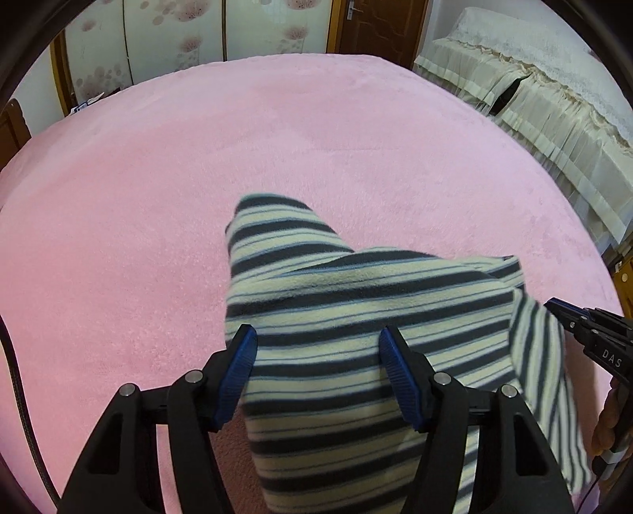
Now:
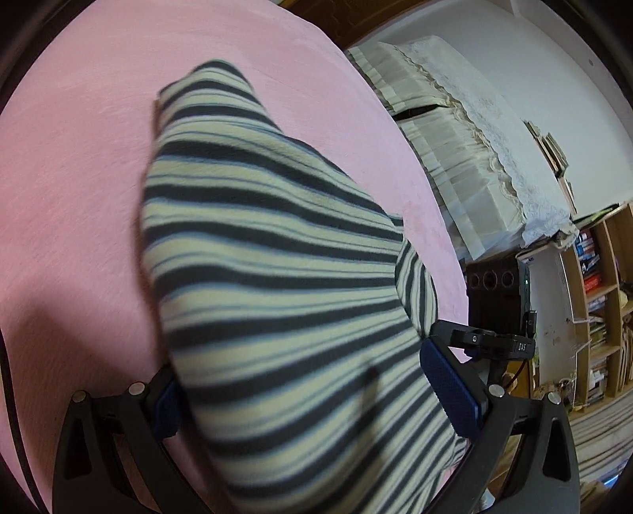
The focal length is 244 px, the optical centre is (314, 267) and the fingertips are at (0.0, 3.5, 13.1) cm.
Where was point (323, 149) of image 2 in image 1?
[410, 214]
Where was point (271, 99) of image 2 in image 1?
[340, 179]
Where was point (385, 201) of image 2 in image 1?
[501, 235]
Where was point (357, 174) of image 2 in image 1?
[458, 221]
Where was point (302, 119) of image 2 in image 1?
[380, 185]
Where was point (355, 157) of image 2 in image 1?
[452, 199]
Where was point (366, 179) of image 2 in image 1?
[472, 221]
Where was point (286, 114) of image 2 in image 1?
[359, 190]
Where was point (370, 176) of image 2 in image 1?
[477, 212]
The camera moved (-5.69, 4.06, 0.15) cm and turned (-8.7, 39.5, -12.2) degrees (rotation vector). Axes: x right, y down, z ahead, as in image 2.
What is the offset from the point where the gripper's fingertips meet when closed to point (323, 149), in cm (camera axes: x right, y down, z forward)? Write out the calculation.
In image 1: (410, 214)
Lens distortion: too large to triangulate
Estimated depth ≈ 25.7 cm
Right of the camera ≈ 0.9 cm
Down from the camera ≈ -13.6 cm
From the fingertips = (right, down, depth) − fingertips = (0.9, -13.6, 25.7) − (0.0, 3.5, 13.1) = (0.9, -17.1, 12.6) cm
Would the fingertips close on that exact spot? no
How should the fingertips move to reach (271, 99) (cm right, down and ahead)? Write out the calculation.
In image 1: (340, 179)
Lens distortion: too large to triangulate
Estimated depth ≈ 22.5 cm
Right of the camera ≈ -4.8 cm
Down from the camera ≈ -19.0 cm
From the fingertips = (right, down, depth) − fingertips = (-4.8, -19.0, 22.5) − (0.0, 3.5, 13.1) = (-4.8, -22.5, 9.4) cm
Would the fingertips close on that exact spot? no
